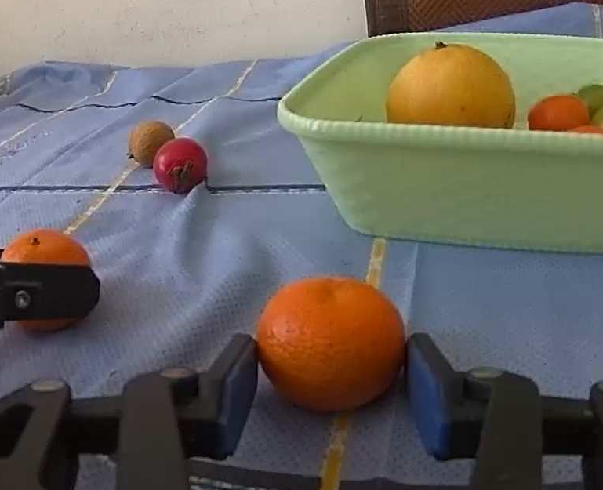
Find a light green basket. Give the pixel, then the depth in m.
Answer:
[483, 197], 0.198 m

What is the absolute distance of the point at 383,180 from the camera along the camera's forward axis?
209 millimetres

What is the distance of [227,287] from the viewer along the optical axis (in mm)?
211

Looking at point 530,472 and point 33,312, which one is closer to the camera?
point 530,472

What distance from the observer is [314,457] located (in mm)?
148

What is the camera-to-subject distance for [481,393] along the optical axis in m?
0.098

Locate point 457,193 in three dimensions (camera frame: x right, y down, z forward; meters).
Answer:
(0.055, -0.018, 0.201)

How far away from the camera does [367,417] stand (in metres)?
0.150

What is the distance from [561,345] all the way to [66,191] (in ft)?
0.877

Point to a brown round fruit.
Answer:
(150, 136)

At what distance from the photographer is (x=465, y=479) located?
0.135 m

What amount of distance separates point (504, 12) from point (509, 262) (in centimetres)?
32.2

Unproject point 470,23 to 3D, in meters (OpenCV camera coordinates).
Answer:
(0.138, -0.181, 0.443)

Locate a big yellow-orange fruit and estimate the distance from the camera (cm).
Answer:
(452, 83), 24.8 cm

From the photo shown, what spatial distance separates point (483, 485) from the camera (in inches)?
2.52

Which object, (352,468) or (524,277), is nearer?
(352,468)

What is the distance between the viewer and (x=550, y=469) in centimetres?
12.4

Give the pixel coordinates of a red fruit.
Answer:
[181, 165]

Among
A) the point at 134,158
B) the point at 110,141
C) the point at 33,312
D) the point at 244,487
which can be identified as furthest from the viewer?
the point at 110,141

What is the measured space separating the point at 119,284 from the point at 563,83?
261 millimetres

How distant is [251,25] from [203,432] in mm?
485
